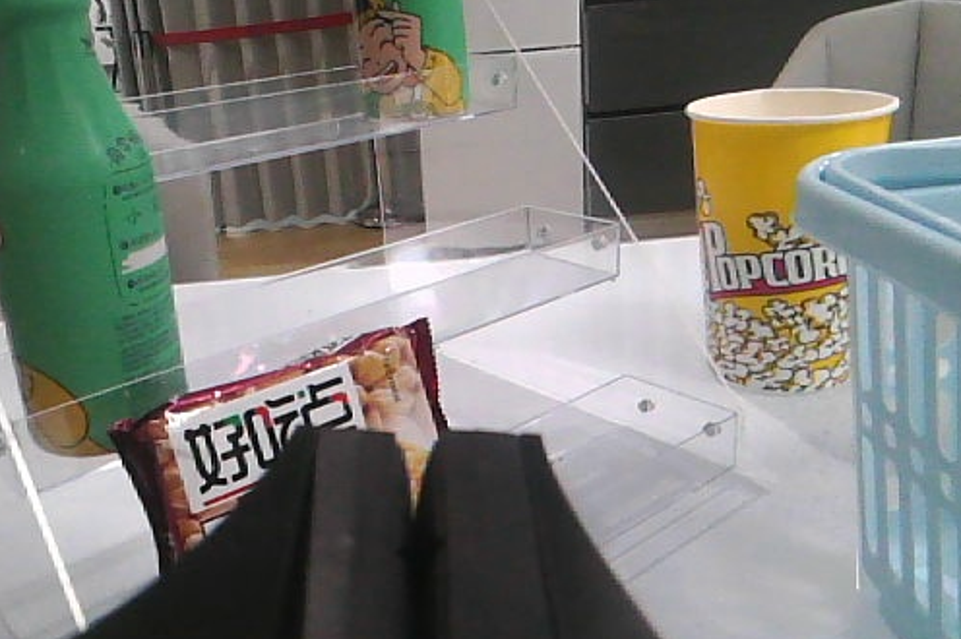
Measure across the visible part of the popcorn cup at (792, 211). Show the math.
Physical size ≈ 19.9 cm
Edge pixels: (792, 88), (792, 392)
Size in the image = 392 - 88 = 304 px
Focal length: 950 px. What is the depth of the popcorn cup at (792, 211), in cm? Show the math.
Distance from the camera = focal length * physical size / size in the image = 950 * 19.9 / 304 = 62.2 cm
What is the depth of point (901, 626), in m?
0.382
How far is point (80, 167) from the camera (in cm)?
35.1
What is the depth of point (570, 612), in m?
0.081
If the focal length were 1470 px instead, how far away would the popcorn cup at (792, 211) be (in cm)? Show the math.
Distance from the camera = focal length * physical size / size in the image = 1470 * 19.9 / 304 = 96.2 cm
